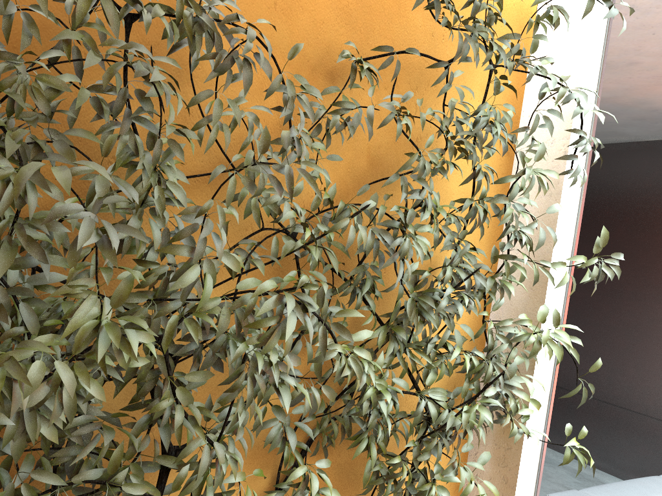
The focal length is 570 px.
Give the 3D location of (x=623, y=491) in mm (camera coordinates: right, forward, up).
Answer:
(1392, 2728, -1161)

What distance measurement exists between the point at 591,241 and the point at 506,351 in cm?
371

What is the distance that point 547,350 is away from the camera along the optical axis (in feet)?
6.16

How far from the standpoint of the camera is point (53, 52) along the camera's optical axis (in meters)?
1.25

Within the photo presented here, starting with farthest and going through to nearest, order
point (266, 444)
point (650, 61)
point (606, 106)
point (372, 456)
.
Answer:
point (606, 106) → point (650, 61) → point (372, 456) → point (266, 444)

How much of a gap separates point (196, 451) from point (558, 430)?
4762 millimetres

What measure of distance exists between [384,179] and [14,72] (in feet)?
3.47

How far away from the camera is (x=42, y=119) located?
116 centimetres

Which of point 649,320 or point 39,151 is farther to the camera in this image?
point 649,320

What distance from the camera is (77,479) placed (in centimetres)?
123

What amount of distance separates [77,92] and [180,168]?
32 centimetres

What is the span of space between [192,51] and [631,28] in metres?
2.63

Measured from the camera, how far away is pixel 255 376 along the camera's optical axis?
1258 millimetres

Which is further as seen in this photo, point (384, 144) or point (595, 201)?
point (595, 201)

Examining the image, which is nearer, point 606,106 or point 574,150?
point 574,150

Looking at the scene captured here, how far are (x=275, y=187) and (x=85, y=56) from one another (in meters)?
0.67

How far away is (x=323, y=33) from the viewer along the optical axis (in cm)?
184

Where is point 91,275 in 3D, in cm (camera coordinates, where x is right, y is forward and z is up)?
(-54, 129, -6)

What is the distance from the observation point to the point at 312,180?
1208 millimetres

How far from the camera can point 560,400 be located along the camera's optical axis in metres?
5.56

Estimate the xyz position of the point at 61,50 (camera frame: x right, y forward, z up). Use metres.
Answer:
(-0.59, 1.26, 0.43)

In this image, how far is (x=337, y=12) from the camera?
1.86 metres

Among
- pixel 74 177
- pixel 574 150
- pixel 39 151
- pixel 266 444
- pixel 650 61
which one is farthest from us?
pixel 650 61
